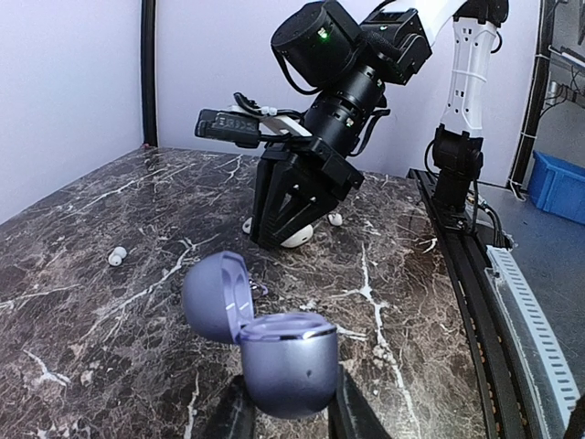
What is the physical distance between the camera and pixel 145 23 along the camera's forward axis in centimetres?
68.2

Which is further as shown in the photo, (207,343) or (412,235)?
(412,235)

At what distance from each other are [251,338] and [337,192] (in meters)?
0.216

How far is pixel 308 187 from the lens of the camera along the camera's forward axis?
0.270 m

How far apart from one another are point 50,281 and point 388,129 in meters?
0.730

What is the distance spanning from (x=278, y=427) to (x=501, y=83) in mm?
809

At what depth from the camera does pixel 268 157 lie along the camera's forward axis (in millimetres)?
289

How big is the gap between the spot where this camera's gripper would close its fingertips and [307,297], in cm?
23.1

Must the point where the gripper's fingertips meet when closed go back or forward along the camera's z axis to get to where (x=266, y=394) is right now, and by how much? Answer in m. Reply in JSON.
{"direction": "back", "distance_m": 0.022}

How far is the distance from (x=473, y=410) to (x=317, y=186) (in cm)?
24.0

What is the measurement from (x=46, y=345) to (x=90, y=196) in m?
0.351

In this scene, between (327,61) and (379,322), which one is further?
(379,322)

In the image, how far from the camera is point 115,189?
1.731 feet

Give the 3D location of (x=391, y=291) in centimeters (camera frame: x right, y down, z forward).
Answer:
(12.0, 7.9, 33.4)

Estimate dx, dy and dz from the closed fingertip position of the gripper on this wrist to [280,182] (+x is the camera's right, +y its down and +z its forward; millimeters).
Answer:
(-7, -86, 169)

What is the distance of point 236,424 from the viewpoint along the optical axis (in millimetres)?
70

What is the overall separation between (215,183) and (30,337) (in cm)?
41.3

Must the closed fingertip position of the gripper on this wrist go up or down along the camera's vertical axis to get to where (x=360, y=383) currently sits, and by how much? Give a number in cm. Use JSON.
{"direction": "down", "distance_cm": 7.9}

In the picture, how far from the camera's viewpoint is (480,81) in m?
0.391

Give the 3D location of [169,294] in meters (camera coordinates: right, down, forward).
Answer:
(-0.121, 0.077, 0.307)

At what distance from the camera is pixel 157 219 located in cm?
44.5

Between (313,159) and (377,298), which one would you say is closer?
(313,159)

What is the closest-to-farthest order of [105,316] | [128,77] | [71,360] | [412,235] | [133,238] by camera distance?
[71,360]
[105,316]
[133,238]
[412,235]
[128,77]

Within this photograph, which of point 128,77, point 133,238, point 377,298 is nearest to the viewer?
point 377,298

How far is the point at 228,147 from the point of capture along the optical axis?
82.6 cm

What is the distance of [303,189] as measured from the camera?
0.270 meters

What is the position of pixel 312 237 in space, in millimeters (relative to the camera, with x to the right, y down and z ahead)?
(37, 22, 426)
